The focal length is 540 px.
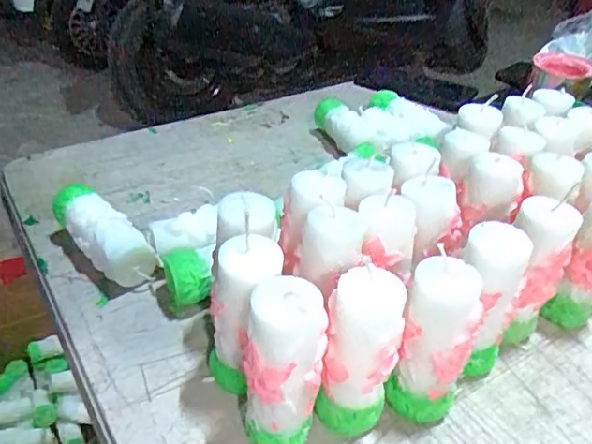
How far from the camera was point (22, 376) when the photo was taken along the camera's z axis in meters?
1.141

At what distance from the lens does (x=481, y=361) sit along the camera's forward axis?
0.360 m

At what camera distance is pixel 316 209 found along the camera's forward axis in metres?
0.333

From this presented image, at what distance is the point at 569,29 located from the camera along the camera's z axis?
2.860 ft

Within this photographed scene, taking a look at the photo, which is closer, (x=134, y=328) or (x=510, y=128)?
(x=134, y=328)

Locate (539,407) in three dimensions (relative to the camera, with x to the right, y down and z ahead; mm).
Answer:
(160, 122, 358)

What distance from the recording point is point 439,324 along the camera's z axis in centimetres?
29.5

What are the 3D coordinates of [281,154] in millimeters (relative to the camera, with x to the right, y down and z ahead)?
(-17, -77, 608)

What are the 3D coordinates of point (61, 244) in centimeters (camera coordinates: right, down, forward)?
(-20.3, 1.9, 45.8)

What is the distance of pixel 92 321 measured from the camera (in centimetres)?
39.4

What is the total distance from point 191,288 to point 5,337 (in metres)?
0.969

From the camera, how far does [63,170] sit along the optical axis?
590mm

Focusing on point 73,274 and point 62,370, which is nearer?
point 73,274

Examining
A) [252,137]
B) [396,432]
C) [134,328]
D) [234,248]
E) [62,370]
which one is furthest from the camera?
[62,370]

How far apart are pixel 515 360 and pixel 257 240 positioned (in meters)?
0.216

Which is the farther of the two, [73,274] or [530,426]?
[73,274]

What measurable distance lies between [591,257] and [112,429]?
13.25 inches

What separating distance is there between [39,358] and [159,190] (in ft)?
2.589

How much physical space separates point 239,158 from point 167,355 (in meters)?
0.272

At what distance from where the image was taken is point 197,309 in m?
0.400

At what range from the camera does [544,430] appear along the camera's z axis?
1.126 feet

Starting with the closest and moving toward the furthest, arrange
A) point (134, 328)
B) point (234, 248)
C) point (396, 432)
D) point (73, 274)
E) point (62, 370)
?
point (234, 248) → point (396, 432) → point (134, 328) → point (73, 274) → point (62, 370)

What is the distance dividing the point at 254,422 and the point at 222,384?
0.169 ft
